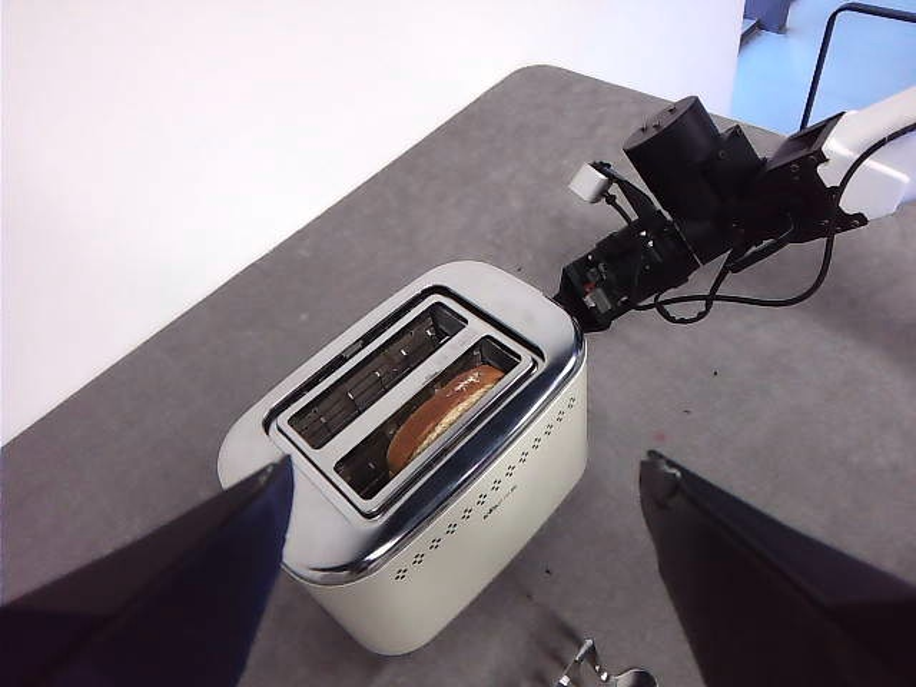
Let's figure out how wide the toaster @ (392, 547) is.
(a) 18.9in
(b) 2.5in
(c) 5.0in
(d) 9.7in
d
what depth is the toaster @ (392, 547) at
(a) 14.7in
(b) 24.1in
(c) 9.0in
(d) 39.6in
a
